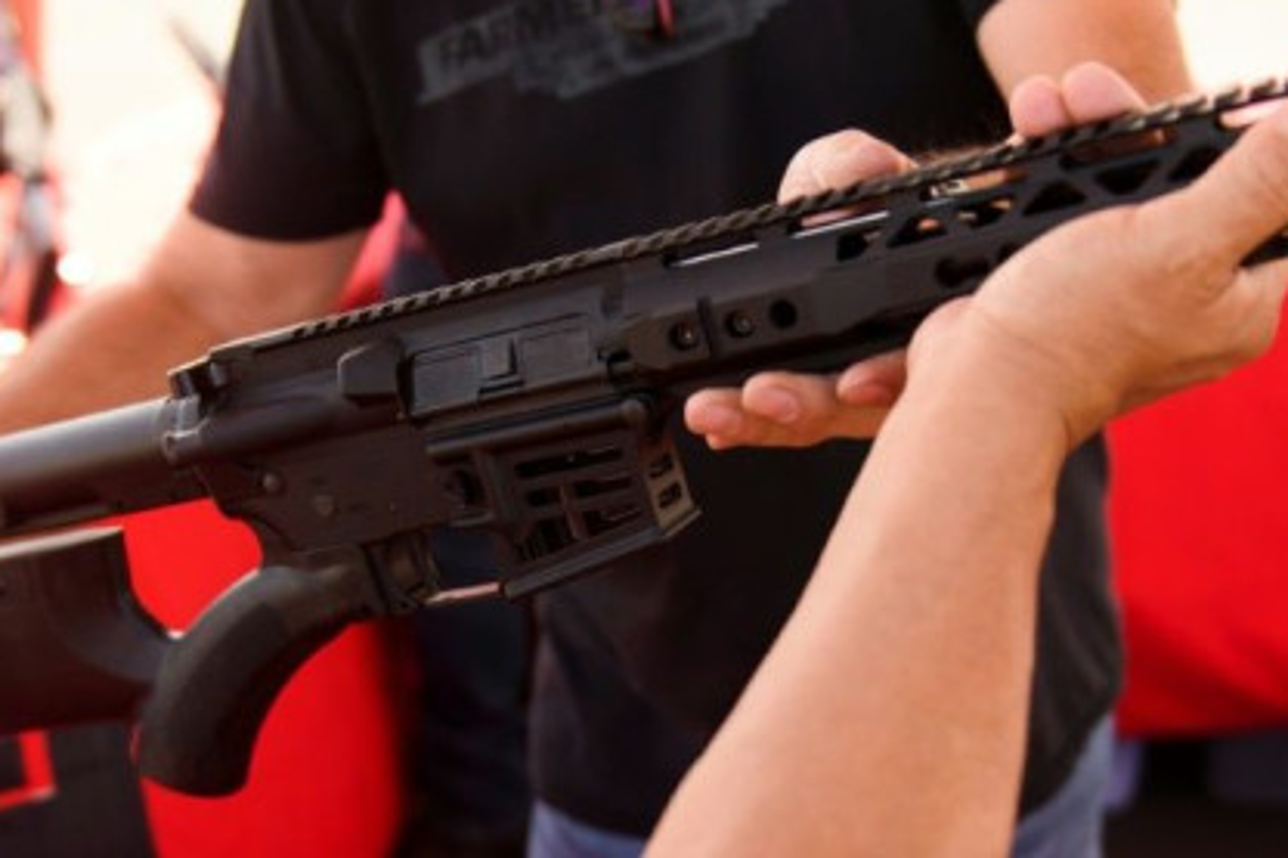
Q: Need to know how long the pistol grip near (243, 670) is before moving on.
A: Best guess, 0.130 m.
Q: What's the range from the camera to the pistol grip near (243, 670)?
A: Somewhere near 1.078 m.
